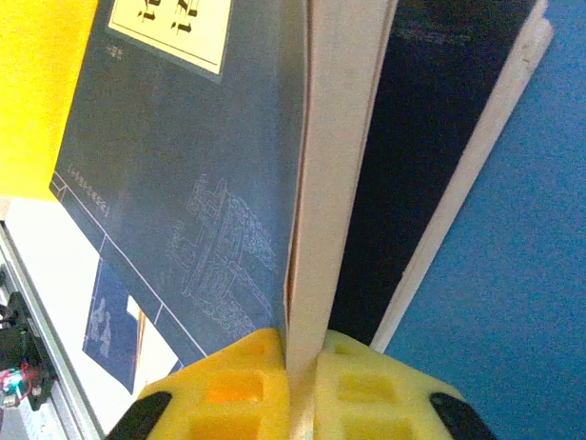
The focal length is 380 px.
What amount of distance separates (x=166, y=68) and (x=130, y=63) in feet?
0.082

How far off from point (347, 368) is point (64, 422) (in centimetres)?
57.2

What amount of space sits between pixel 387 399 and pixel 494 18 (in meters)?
0.087

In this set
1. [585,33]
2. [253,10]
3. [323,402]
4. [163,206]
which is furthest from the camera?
[163,206]

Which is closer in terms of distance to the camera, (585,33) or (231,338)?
(585,33)

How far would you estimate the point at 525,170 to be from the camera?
9.1 cm

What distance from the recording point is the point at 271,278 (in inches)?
4.02

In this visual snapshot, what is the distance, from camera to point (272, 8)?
10.3 centimetres

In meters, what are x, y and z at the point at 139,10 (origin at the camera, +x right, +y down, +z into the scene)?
(-0.061, -0.083, 0.148)

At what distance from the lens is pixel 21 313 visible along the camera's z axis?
0.585 metres

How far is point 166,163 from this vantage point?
5.33 inches

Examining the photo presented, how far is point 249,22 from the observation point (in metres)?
0.110

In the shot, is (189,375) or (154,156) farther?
(154,156)

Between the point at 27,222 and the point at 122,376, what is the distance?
393 mm

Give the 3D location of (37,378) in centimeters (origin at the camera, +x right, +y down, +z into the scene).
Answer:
(-36.4, 22.6, 53.2)

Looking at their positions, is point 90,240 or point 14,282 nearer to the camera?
point 90,240

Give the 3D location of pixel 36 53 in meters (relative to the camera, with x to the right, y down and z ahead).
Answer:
(-0.113, -0.074, 0.164)

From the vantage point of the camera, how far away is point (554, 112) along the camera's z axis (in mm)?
87

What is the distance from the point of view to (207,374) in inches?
2.75

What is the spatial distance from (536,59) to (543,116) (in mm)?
14

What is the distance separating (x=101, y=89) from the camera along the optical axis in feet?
0.544

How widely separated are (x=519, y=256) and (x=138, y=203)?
13.0 centimetres

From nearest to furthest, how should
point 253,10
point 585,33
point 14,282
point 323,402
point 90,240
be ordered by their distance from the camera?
1. point 323,402
2. point 585,33
3. point 253,10
4. point 90,240
5. point 14,282
